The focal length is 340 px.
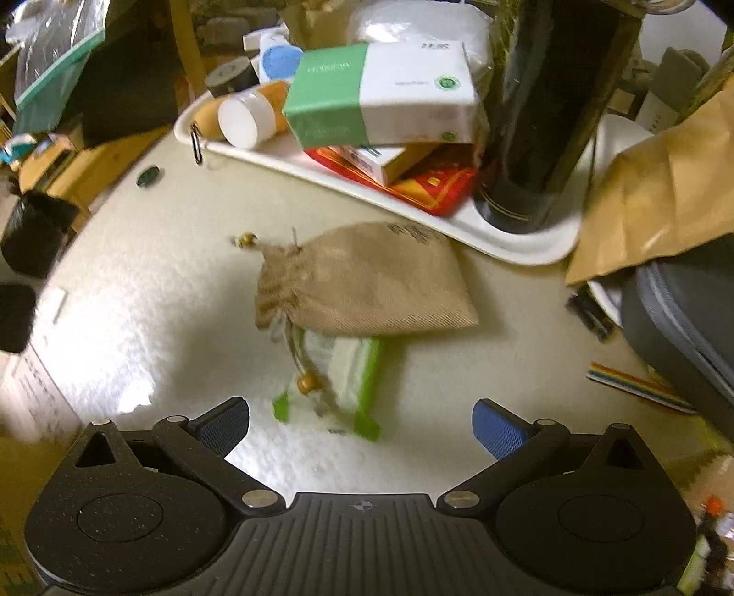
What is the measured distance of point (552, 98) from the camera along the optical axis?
0.442ft

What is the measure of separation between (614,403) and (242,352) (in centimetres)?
26.7

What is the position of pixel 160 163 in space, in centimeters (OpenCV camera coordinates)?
(-23.1, -17.7, 31.4)

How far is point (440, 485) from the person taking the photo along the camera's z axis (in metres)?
0.187

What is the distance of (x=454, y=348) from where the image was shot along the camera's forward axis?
0.713 feet

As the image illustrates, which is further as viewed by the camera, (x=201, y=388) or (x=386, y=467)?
(x=201, y=388)

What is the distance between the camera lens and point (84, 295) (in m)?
0.259

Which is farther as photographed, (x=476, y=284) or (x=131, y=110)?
(x=131, y=110)

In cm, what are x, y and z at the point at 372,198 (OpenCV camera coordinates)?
(0.7, -8.8, 24.2)

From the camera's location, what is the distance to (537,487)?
56mm

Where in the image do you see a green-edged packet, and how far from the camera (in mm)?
(341, 372), 192 mm

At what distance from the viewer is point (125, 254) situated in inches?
10.63

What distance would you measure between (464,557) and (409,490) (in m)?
0.161

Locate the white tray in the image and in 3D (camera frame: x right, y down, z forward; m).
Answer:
(518, 243), at (0.115, -0.056, 0.234)

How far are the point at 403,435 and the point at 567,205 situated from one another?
0.731 feet

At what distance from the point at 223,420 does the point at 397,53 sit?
0.259 metres

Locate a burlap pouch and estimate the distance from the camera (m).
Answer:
(367, 281), 0.203 m

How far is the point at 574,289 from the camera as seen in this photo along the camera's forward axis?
225mm

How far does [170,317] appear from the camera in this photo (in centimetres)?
24.1

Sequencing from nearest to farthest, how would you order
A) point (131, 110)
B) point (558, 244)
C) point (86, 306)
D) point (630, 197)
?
point (630, 197)
point (558, 244)
point (86, 306)
point (131, 110)
